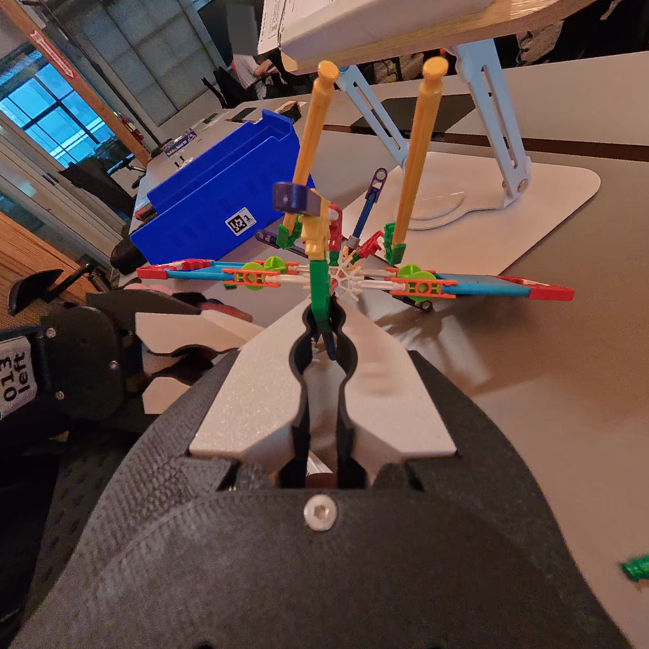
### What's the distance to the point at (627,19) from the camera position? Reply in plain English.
The depth of the point at (627,19) is 117.8 centimetres.

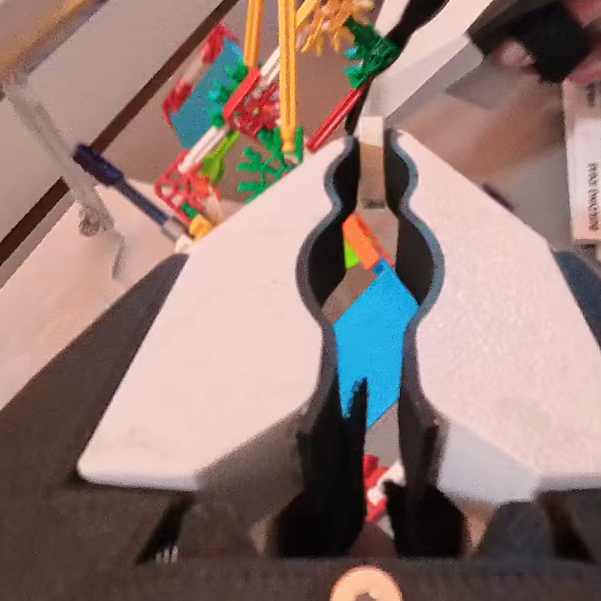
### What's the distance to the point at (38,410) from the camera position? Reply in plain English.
The depth of the point at (38,410) is 7.8 centimetres.

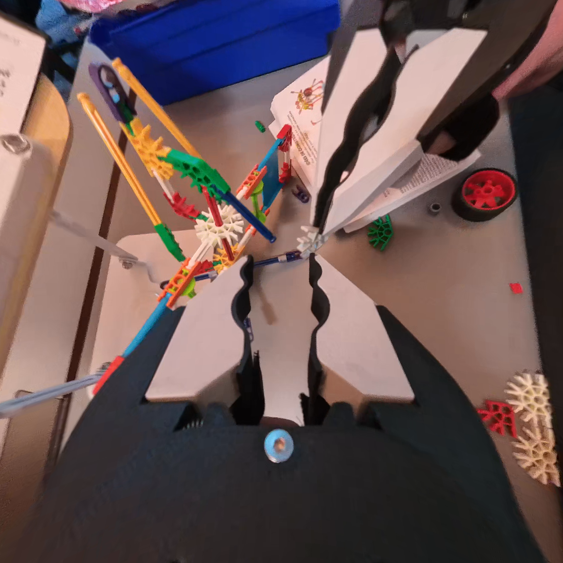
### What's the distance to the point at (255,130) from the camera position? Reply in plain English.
The depth of the point at (255,130) is 31.6 centimetres.

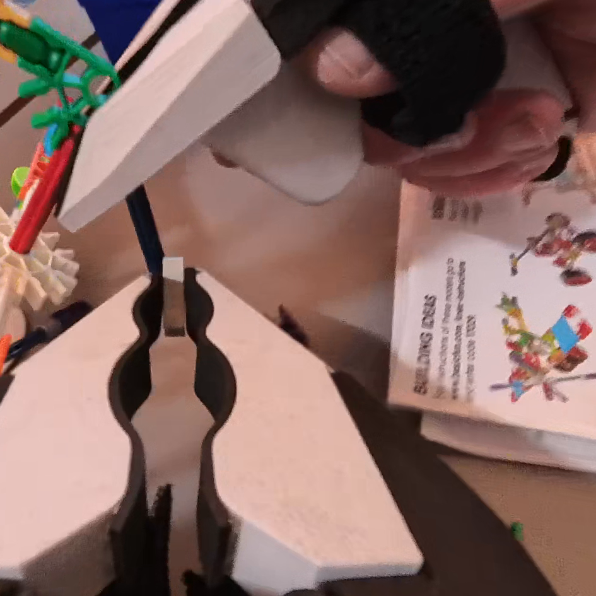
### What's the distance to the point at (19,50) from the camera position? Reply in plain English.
The depth of the point at (19,50) is 10.3 centimetres.

